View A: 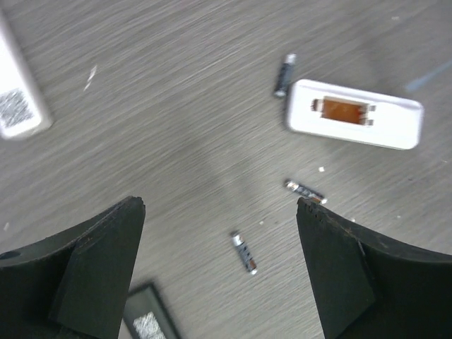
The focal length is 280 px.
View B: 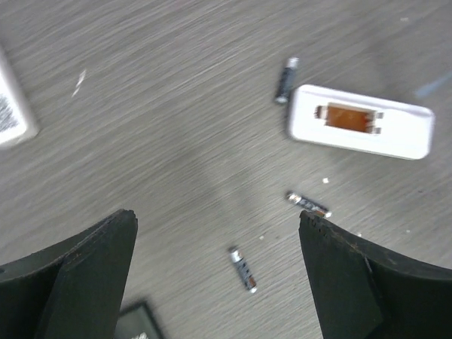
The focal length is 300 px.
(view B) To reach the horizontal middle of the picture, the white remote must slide right.
